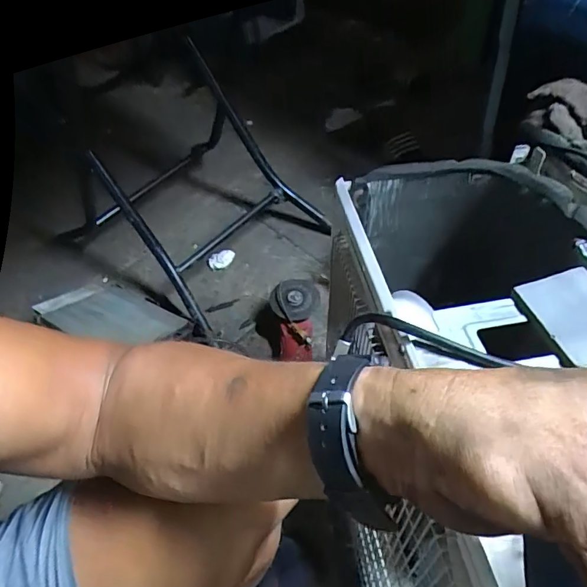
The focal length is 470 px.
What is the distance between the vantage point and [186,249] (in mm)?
1169

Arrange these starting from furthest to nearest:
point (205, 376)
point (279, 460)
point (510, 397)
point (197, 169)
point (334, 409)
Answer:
point (197, 169)
point (205, 376)
point (279, 460)
point (334, 409)
point (510, 397)

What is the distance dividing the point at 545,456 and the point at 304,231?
103.1 centimetres

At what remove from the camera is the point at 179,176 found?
52.43 inches

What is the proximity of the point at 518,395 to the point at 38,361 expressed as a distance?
255 millimetres

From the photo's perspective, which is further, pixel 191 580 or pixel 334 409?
pixel 191 580

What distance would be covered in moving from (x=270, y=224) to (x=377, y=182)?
2.350ft

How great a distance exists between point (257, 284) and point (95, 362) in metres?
0.78

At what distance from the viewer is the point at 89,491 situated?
372 millimetres

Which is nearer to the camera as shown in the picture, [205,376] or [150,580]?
[205,376]

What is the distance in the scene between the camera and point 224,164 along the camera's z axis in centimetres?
134.7

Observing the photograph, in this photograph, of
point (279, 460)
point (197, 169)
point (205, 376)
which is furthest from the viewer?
point (197, 169)

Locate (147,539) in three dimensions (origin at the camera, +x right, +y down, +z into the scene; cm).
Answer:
(-10.8, 18.2, 34.9)

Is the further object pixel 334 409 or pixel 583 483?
pixel 334 409

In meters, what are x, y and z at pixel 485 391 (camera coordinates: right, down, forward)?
(0.072, 0.037, 0.177)

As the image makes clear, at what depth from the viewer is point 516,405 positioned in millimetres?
170

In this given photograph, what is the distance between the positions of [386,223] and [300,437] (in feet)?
1.27

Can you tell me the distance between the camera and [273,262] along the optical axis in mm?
1118

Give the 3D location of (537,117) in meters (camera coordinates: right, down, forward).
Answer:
(0.355, -0.256, 0.686)

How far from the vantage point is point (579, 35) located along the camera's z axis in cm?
77.1

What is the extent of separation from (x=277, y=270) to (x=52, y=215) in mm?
522

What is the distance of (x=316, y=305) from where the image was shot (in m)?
0.96

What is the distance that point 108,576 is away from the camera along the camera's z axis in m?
0.36
